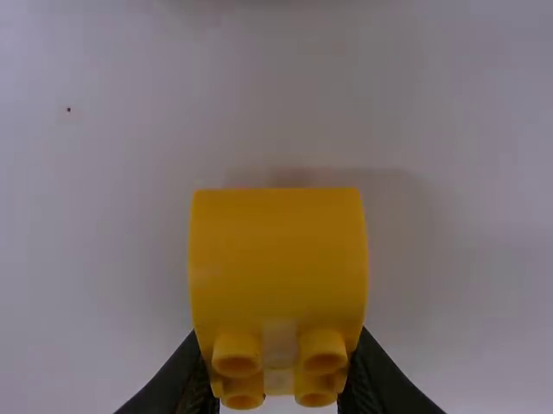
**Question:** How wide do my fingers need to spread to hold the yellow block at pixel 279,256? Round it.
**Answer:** Best guess: 3 cm.

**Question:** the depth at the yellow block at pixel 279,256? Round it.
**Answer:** The camera is 6 cm from the yellow block at pixel 279,256.

